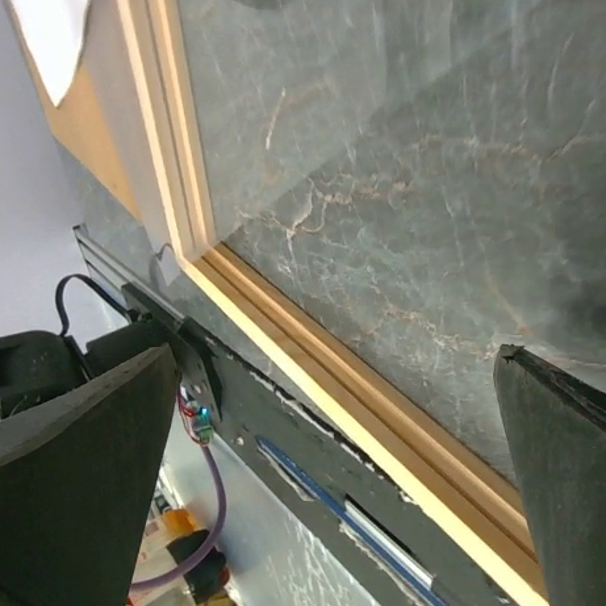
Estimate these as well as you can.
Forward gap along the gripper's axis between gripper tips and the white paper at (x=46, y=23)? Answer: 36.1 cm or so.
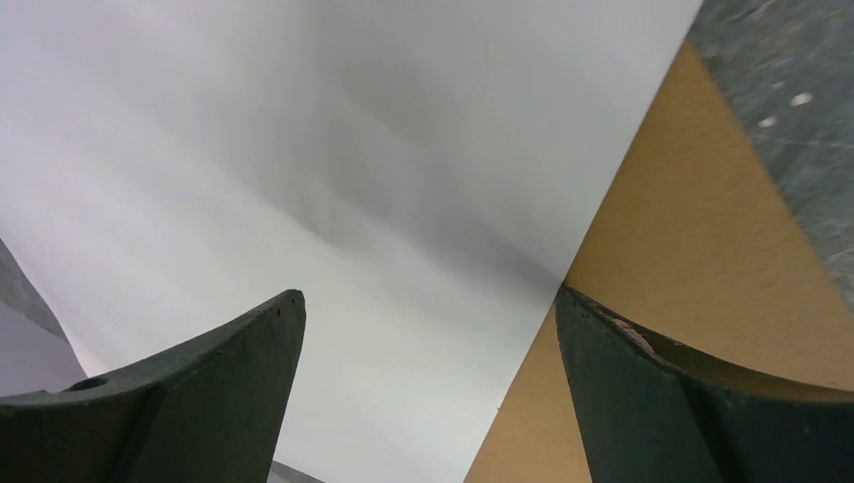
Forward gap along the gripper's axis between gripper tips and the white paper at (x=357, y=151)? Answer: 3.6 cm or so.
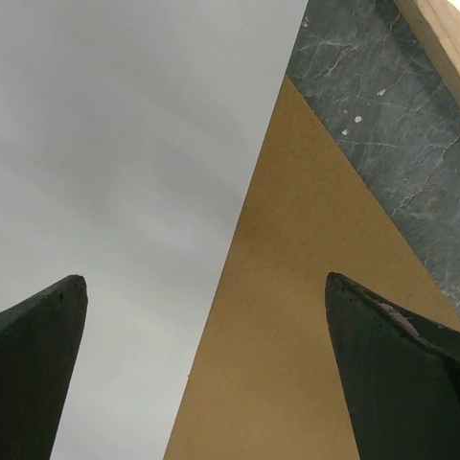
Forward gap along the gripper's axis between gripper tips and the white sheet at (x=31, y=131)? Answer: 7.4 cm or so.
